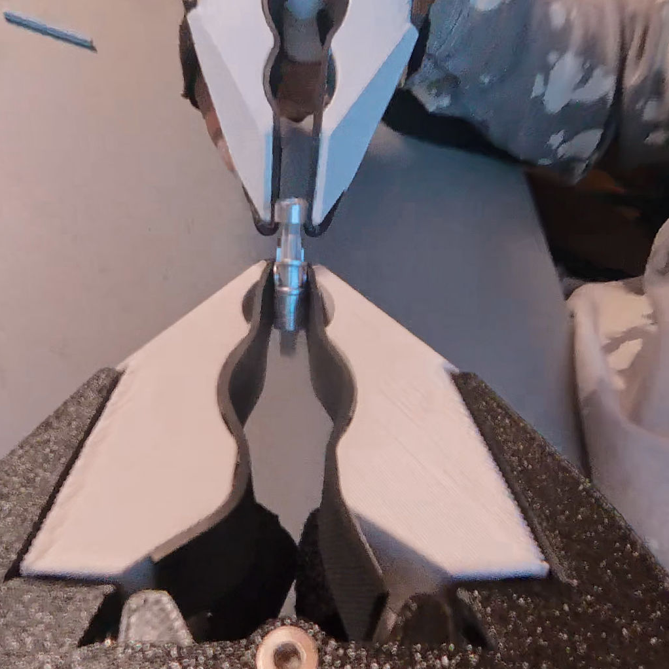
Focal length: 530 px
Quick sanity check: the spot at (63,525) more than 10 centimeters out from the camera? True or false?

false

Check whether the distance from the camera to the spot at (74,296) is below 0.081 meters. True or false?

false

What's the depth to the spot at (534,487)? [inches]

Somewhere near 3.1 inches.

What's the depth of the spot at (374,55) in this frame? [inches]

Estimated at 5.7 inches.

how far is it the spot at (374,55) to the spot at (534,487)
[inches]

4.8 inches

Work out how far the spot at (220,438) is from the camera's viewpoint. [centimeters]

Depth: 8.1 centimeters.

